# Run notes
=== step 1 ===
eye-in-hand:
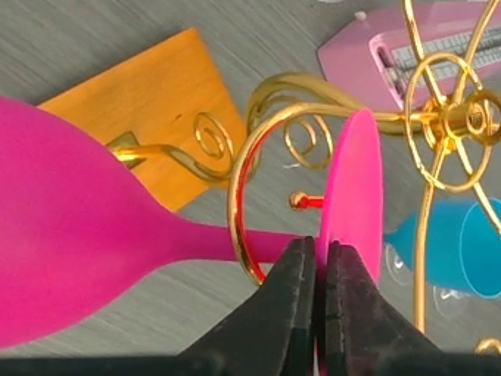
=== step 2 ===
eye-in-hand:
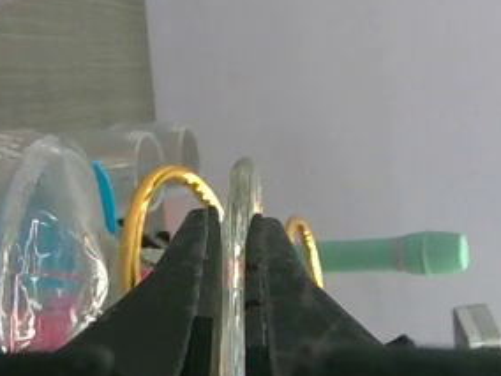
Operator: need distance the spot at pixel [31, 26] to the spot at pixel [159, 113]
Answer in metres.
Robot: 0.367 metres.
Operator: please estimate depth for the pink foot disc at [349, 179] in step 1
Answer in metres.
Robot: 0.156 metres.
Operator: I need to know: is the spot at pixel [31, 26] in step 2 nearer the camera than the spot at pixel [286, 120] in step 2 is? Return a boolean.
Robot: True
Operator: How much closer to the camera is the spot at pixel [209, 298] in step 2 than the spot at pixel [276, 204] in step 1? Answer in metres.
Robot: 0.500 metres.
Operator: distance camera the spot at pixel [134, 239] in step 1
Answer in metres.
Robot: 0.181 metres.
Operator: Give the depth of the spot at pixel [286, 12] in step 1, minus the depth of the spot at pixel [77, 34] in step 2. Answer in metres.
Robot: -0.234 metres.
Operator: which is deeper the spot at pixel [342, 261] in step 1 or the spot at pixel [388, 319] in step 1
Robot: The spot at pixel [342, 261] in step 1.
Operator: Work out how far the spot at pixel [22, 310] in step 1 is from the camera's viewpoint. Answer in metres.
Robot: 0.177 metres.
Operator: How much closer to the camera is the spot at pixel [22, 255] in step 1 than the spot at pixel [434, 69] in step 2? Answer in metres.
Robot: 0.833 metres.
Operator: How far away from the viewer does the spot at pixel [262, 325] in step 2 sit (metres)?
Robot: 0.086 metres.
